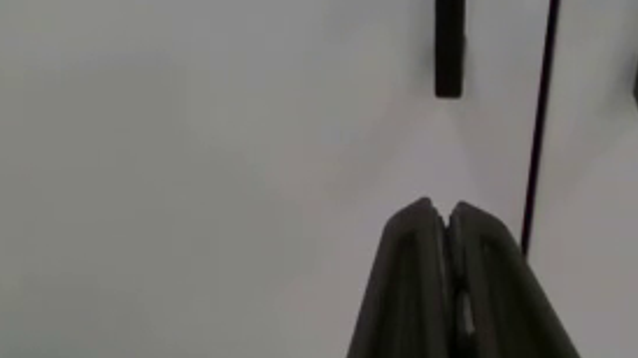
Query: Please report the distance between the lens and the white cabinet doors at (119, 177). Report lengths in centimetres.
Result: ~37.0 centimetres
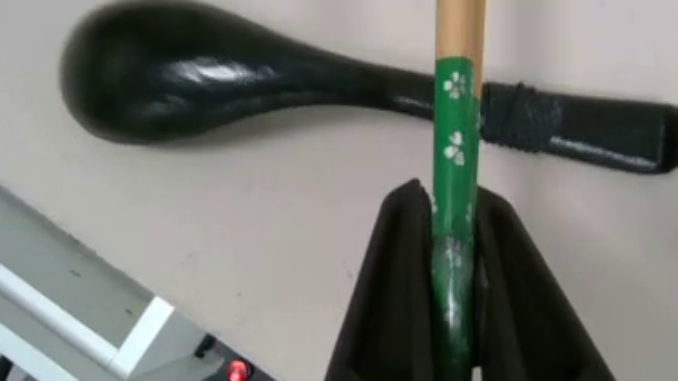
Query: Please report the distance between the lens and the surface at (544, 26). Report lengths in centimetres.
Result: ~15.7 centimetres
